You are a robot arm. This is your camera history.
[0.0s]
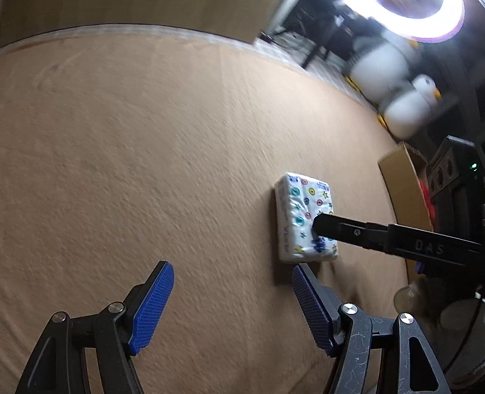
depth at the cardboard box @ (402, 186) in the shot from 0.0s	0.280 m.
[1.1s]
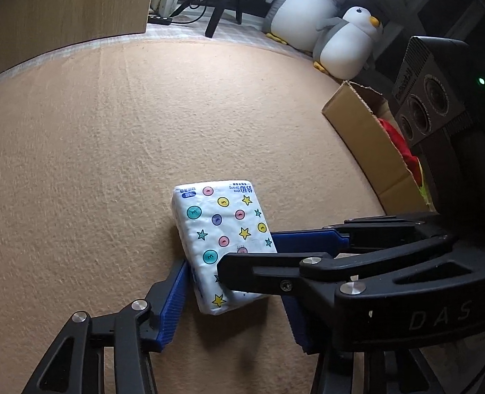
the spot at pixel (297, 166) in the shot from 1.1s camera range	0.208 m.
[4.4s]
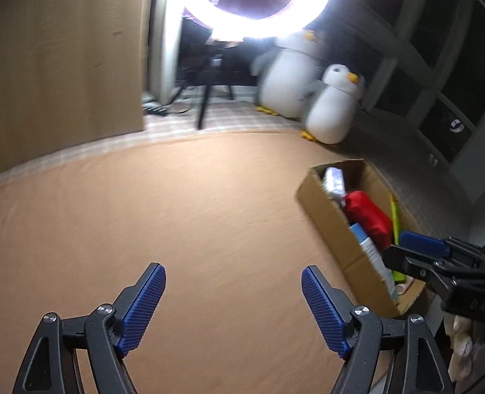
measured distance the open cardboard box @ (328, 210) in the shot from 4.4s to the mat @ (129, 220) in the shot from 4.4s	0.269 m.
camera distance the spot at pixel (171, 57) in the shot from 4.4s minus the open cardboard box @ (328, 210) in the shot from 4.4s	0.102 m.
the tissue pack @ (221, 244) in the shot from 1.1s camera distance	0.112 m.
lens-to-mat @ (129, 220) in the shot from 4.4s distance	0.246 m.
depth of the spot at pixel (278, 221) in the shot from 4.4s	0.301 m.
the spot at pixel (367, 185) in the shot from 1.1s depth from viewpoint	0.249 m.
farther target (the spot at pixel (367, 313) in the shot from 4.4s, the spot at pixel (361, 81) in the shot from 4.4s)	The spot at pixel (361, 81) in the shot from 4.4s.
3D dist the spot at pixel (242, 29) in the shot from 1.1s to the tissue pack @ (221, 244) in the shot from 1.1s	0.500 m.
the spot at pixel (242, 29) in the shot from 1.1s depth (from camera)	0.386 m.
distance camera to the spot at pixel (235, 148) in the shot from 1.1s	0.187 m.
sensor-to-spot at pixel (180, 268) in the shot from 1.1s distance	0.102 m.
